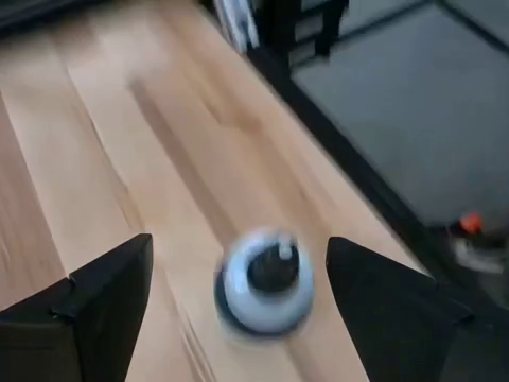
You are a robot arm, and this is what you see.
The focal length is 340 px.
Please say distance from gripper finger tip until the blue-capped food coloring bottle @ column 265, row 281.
1.5 cm

